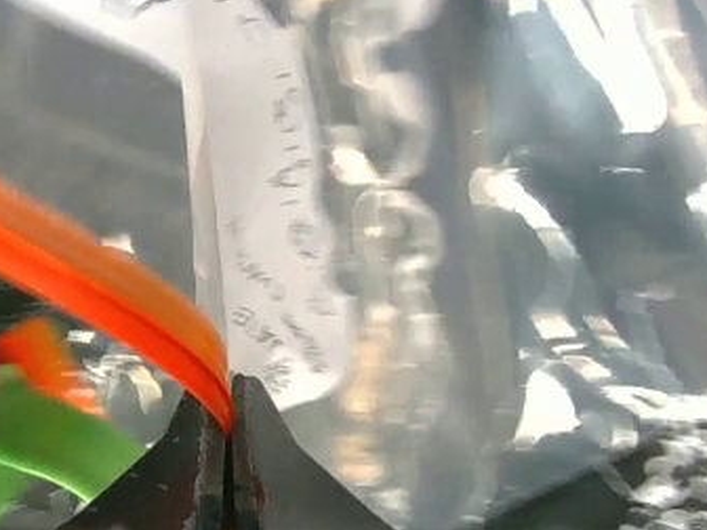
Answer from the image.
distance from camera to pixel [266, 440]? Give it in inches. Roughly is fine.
4
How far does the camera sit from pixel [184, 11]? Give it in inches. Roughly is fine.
10
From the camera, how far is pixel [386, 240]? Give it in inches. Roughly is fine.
11
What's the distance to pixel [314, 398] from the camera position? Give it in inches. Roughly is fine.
11
